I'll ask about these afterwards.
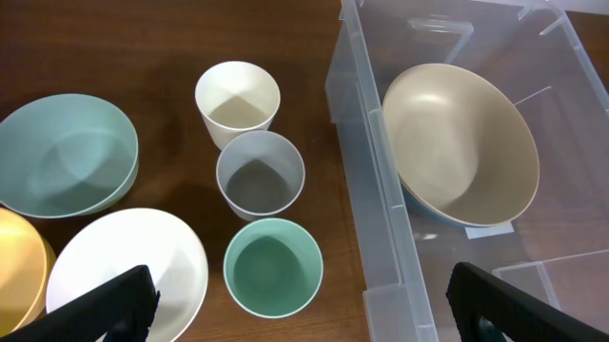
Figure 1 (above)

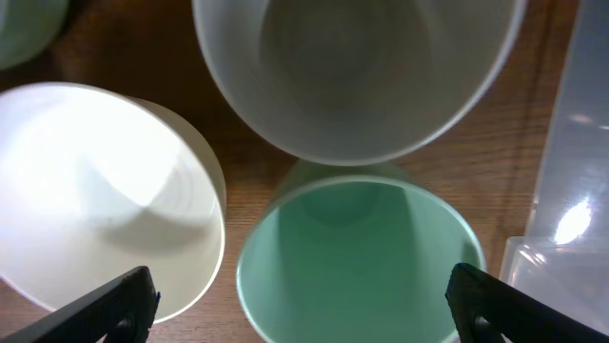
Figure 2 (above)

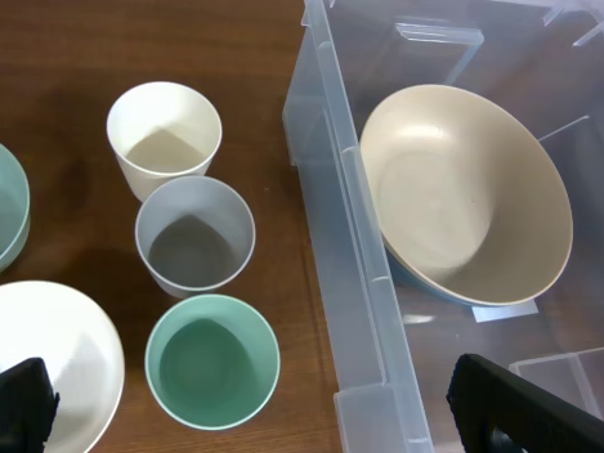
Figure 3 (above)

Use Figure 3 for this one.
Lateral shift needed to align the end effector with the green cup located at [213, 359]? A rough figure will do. Estimate: 33 mm to the left.
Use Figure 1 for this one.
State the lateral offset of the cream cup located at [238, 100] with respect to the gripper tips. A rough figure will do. Just about 76 mm to the left.
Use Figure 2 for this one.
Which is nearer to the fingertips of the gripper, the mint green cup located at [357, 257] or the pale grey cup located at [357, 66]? The mint green cup.
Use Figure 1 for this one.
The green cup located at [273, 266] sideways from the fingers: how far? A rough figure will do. For the green cup located at [273, 266]: 33 mm to the left.
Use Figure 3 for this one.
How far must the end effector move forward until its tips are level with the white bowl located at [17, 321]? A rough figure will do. Around 156 mm to go.
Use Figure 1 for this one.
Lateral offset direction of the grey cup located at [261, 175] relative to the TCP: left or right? The answer is left.
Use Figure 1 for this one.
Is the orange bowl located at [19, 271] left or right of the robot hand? I'm going with left.
